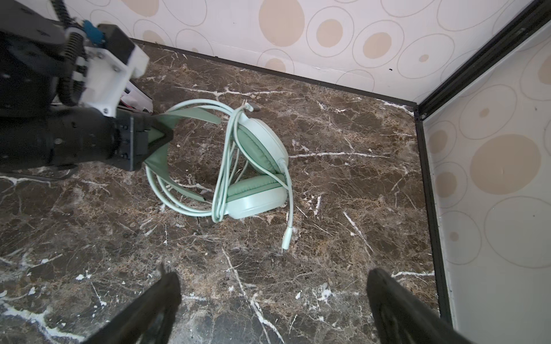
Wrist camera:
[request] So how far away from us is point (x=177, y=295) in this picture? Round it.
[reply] approximately 0.09 metres
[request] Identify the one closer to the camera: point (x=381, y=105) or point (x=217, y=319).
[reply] point (x=217, y=319)
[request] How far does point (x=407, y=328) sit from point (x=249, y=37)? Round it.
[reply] approximately 0.55 metres
